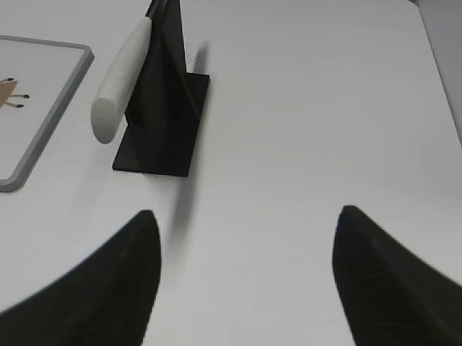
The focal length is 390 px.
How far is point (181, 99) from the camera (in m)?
0.432
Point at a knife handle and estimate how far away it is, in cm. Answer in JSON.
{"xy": [119, 81], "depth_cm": 28.9}
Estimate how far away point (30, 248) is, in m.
0.358
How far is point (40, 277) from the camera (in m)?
0.343
